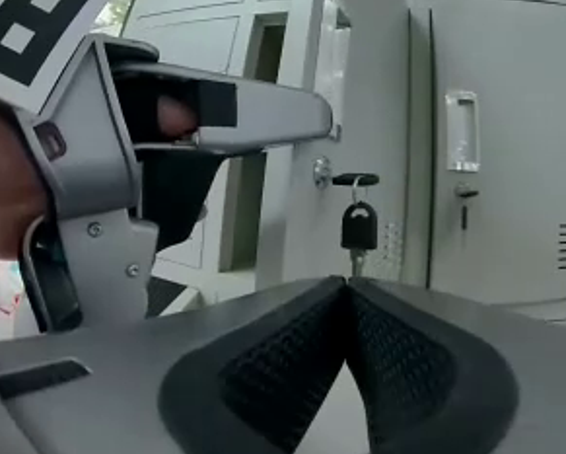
> what is distance between the spot at (187, 281) and the spot at (362, 295)
a: 25.6 cm b: 65.3 cm c: 40.9 cm
c
> Would you say the spot at (187, 281) is behind the spot at (471, 98), depth-wise, from the camera's view?
a: Yes b: No
a
> Let me know the depth of the spot at (459, 345).
a: 6.5 cm b: 3.7 cm c: 1.2 cm d: 2.1 cm
a
> What distance is there between the spot at (459, 345) and the spot at (471, 98)?
a: 35.6 cm b: 18.5 cm
a
> Estimate the distance between the camera and the spot at (489, 151).
a: 12.6 cm b: 46.2 cm c: 30.0 cm d: 19.5 cm
c
> How far is the spot at (489, 151) from the spot at (244, 283)?
a: 63.5 cm b: 22.0 cm c: 37.4 cm
c
> please estimate depth for the spot at (244, 283)
a: 43.4 cm b: 23.9 cm c: 13.2 cm
a
